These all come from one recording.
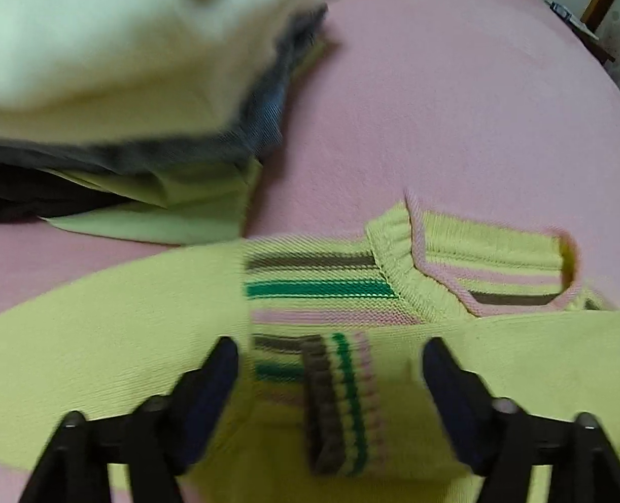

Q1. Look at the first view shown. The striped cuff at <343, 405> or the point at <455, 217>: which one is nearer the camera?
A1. Going with the striped cuff at <343, 405>.

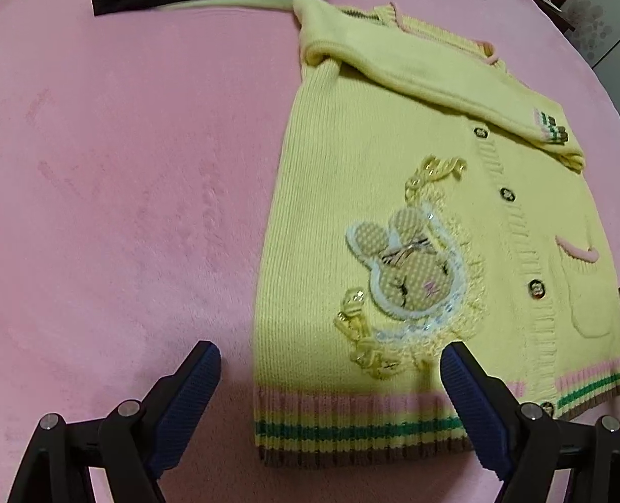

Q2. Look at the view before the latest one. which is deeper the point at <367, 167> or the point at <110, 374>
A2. The point at <367, 167> is the farther one.

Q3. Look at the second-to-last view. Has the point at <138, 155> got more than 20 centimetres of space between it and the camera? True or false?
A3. false

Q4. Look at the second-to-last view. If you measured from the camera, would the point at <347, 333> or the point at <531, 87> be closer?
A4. Going with the point at <347, 333>.

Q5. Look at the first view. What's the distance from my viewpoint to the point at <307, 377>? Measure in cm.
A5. 12.7 centimetres.

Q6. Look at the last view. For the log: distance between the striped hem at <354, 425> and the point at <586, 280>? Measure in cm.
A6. Around 19.2 centimetres.

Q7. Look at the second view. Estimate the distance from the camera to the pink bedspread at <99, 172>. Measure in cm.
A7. 12.9 centimetres.

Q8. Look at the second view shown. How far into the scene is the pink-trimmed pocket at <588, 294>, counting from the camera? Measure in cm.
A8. Approximately 15.2 centimetres.

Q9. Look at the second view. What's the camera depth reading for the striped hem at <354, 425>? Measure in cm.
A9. Its depth is about 11.0 centimetres.

